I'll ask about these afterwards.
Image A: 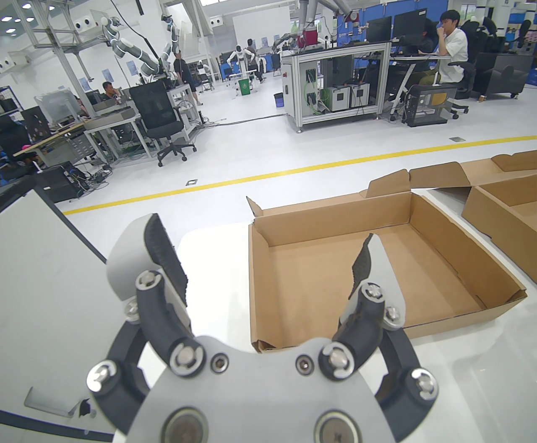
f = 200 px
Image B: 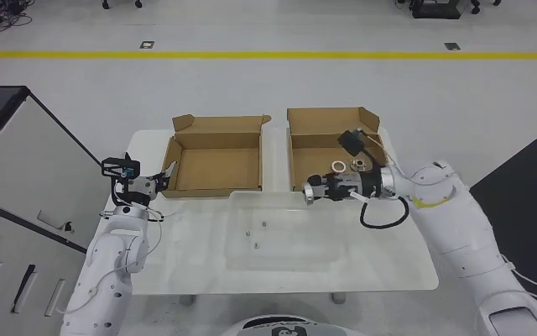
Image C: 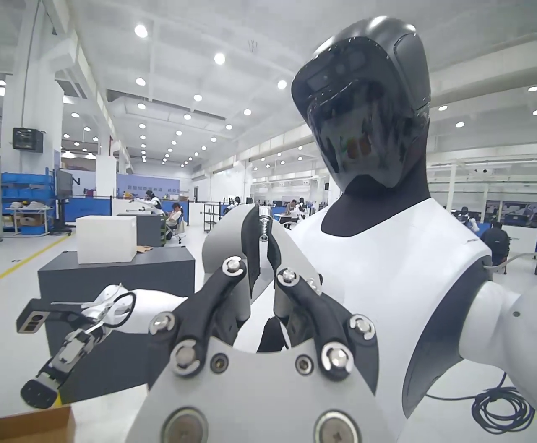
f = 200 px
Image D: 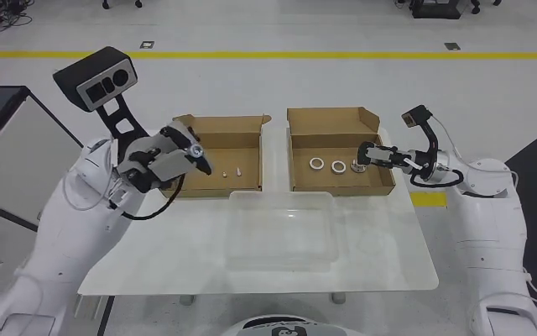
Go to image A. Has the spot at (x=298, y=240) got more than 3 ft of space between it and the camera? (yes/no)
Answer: No.
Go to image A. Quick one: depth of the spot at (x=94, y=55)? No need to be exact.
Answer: Its depth is about 11 ft.
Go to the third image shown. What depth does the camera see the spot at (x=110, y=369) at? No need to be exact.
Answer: About 3 ft.
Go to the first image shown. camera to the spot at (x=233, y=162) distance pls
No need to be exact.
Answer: 8 ft from the camera.
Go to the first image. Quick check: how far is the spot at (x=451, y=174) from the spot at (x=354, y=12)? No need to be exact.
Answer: Close to 11 ft.
